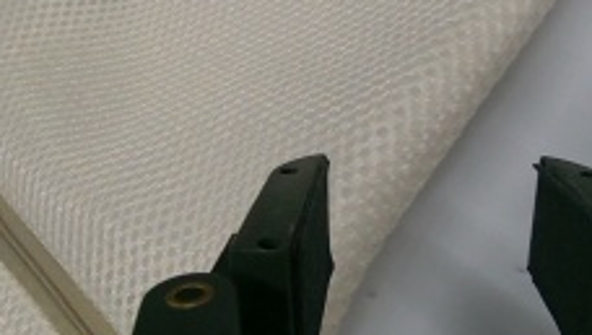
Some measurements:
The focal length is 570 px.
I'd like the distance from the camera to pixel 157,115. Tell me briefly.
Around 193 mm.
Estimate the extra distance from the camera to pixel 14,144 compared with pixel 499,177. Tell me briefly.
It's 71 mm deeper.
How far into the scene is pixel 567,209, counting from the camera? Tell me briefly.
Its depth is about 84 mm.
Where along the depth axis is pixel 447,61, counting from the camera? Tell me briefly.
144 mm, roughly.
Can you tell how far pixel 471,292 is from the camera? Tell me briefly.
The camera is 128 mm from pixel 471,292.
